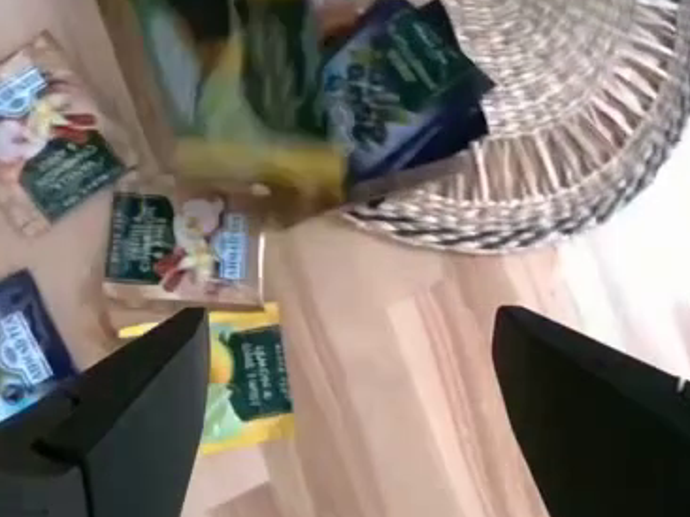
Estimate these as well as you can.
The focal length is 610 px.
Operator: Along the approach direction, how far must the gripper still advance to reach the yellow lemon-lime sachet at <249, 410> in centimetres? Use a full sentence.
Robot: Looking down the gripper's axis, the fingertips are behind the yellow lemon-lime sachet at <249, 410> by 15cm.
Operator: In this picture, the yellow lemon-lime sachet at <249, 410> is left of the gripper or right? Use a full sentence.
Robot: Aligning the TCP with the yellow lemon-lime sachet at <249, 410> requires a shift to the left.
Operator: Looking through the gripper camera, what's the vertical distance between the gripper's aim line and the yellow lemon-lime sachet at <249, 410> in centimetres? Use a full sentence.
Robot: For the arm to point straight at the yellow lemon-lime sachet at <249, 410>, its up/down shift in the gripper's own frame is 13cm down.
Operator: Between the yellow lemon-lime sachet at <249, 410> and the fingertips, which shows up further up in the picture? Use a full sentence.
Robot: The fingertips are further up in the picture.
